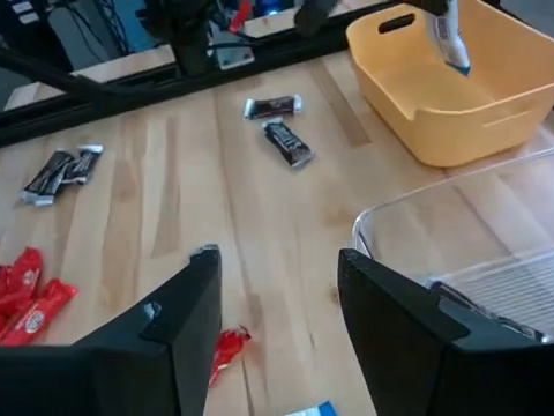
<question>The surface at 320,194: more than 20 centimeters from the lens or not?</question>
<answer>Yes.</answer>
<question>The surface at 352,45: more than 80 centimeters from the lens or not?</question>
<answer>No.</answer>
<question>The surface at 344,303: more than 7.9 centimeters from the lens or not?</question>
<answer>Yes.</answer>
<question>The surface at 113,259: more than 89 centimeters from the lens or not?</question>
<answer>No.</answer>
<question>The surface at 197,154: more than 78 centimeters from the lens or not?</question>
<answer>No.</answer>
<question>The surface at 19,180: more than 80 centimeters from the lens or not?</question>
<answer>No.</answer>
